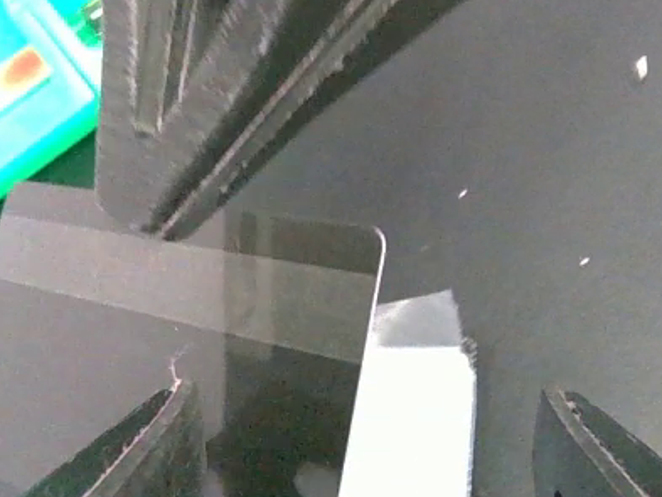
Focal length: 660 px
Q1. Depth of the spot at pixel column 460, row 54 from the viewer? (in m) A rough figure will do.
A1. Relative to the camera, the spot at pixel column 460, row 54 sits at a depth of 0.33 metres.

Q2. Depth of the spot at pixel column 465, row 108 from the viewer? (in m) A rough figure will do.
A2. Relative to the camera, the spot at pixel column 465, row 108 sits at a depth of 0.31 metres.

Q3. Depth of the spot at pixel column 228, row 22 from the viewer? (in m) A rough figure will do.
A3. Relative to the camera, the spot at pixel column 228, row 22 sits at a depth of 0.10 metres.

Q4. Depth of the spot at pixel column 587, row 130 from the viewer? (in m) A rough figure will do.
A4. Relative to the camera, the spot at pixel column 587, row 130 sits at a depth of 0.27 metres.

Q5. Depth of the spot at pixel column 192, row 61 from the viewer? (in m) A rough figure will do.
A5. Relative to the camera, the spot at pixel column 192, row 61 sits at a depth of 0.12 metres.

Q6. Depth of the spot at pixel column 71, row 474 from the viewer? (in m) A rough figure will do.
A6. Relative to the camera, the spot at pixel column 71, row 474 sits at a depth of 0.07 metres.

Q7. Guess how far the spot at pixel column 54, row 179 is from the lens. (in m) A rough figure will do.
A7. The spot at pixel column 54, row 179 is at a depth of 0.40 metres.

